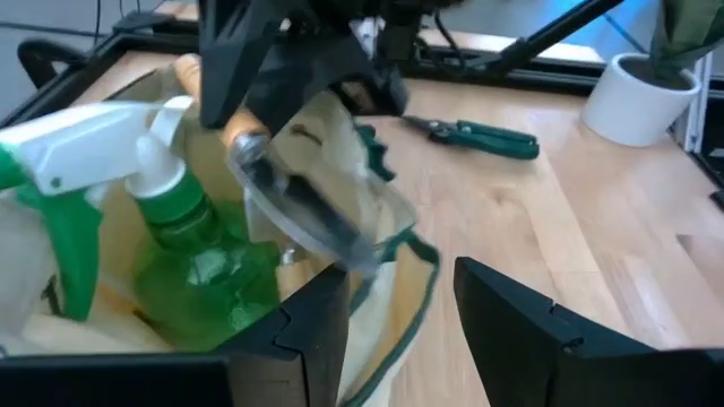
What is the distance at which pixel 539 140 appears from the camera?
433mm

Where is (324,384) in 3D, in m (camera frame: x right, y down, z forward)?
(-0.008, 0.035, 0.073)

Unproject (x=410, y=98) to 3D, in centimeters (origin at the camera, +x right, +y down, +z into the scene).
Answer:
(5.8, -14.0, 47.2)

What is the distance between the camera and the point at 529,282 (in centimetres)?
29.7

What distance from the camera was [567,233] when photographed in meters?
0.338

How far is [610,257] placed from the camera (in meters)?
0.322

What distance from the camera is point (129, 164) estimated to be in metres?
0.138

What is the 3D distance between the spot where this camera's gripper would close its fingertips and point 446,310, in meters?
0.183

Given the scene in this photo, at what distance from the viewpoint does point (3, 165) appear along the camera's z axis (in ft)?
0.356

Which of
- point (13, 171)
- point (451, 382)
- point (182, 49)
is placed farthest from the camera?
point (182, 49)

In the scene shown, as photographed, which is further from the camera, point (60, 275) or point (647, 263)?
point (647, 263)

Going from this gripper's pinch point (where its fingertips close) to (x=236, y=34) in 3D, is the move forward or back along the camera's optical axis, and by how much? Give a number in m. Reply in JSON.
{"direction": "forward", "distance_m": 0.038}

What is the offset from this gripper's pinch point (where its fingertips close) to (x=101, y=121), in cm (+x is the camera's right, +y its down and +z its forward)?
(-10.2, -4.9, 1.7)

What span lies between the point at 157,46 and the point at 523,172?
0.492m

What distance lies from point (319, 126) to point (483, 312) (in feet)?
0.463

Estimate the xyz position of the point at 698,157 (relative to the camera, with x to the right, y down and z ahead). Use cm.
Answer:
(40.1, -6.0, 43.6)

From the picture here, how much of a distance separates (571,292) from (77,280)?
319 millimetres

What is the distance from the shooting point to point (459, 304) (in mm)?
101

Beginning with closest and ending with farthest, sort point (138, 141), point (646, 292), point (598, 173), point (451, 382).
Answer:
point (138, 141) → point (451, 382) → point (646, 292) → point (598, 173)

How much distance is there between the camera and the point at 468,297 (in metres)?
0.093

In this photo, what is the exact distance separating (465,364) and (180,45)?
20.11 inches

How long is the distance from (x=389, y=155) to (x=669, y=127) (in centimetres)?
34.6

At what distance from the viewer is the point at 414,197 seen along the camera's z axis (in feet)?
1.160

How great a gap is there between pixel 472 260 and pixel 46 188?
13.6 centimetres

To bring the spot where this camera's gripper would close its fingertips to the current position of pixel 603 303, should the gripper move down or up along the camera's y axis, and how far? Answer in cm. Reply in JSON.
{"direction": "down", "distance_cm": 5.8}

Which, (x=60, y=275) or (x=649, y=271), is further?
(x=649, y=271)

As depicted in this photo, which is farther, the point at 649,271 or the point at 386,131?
the point at 386,131
